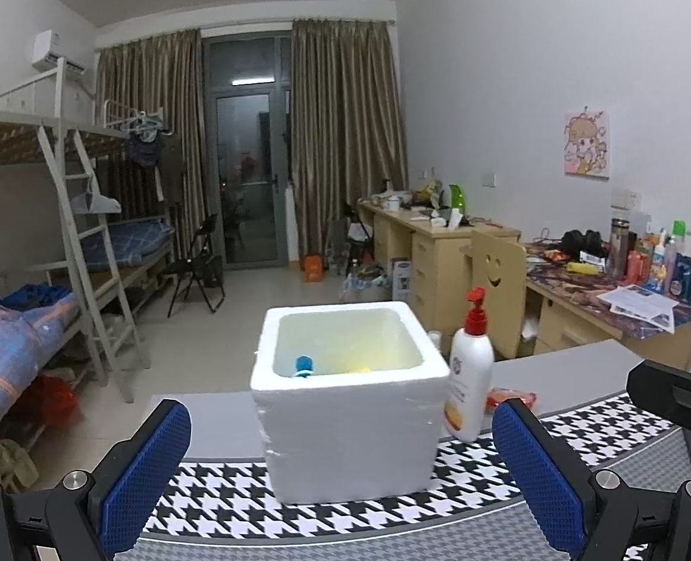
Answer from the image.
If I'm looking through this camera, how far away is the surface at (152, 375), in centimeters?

Its depth is about 190.8 cm.

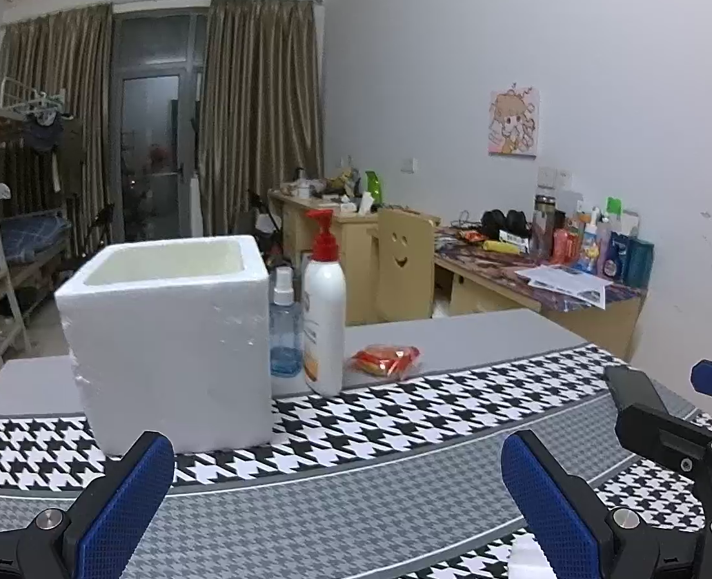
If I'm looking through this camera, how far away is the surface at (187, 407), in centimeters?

Its depth is about 30.0 cm.

